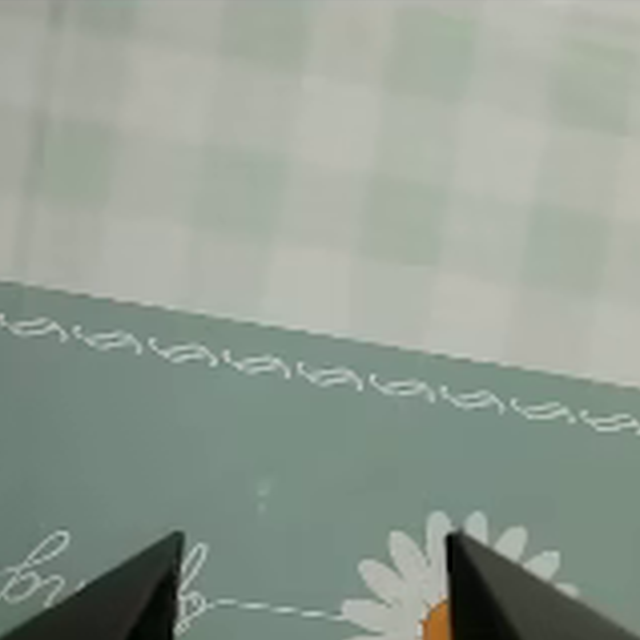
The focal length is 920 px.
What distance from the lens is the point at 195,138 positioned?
44.1 cm

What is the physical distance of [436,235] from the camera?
17.69 inches

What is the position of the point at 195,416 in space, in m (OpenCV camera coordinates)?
(-0.060, 0.046, 0.437)

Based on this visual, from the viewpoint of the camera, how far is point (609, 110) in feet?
1.51

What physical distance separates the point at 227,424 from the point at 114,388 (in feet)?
0.18

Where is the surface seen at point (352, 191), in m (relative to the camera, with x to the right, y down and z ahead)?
(0.015, -0.061, 0.447)

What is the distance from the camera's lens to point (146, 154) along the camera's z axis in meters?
0.44

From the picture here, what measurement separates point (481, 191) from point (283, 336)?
0.388 feet

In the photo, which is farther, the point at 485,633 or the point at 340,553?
the point at 340,553

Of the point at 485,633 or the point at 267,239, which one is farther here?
the point at 267,239

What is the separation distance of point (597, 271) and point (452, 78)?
0.12 meters

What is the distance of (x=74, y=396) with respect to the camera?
1.422 ft

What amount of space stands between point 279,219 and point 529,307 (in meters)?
0.13

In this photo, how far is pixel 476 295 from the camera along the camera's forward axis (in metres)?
0.45

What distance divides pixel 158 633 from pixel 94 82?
32.7 cm

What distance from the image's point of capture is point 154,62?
0.44m

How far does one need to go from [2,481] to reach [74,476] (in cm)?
3.3

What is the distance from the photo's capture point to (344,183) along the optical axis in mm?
446

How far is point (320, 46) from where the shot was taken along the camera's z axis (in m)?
0.45

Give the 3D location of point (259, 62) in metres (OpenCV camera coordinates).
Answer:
(-0.029, -0.121, 0.445)
